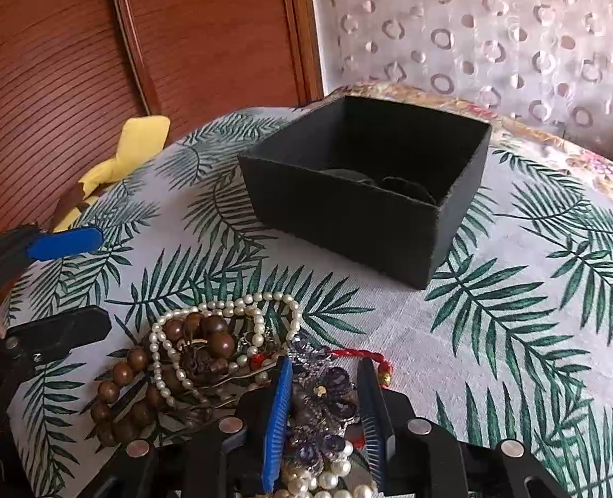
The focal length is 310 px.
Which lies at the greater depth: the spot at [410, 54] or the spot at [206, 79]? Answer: The spot at [410, 54].
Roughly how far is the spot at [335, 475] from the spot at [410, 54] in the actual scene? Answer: About 221.2 cm.
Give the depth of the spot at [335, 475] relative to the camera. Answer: About 9.6 cm.
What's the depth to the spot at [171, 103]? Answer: About 82.5 cm.
